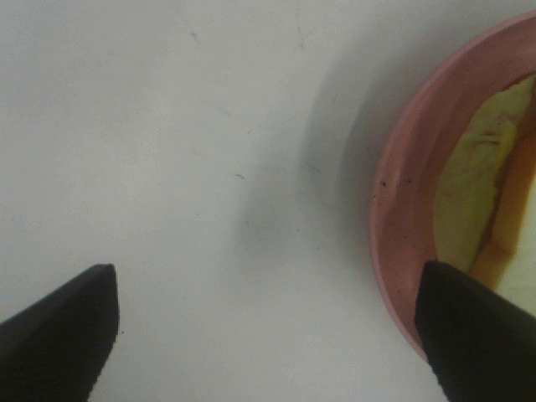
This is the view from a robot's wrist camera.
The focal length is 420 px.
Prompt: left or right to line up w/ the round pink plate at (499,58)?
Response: Going by the photo, right.

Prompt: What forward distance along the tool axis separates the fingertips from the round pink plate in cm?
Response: 12.5cm.

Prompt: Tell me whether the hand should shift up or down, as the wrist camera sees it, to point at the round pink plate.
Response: Move the hand up.

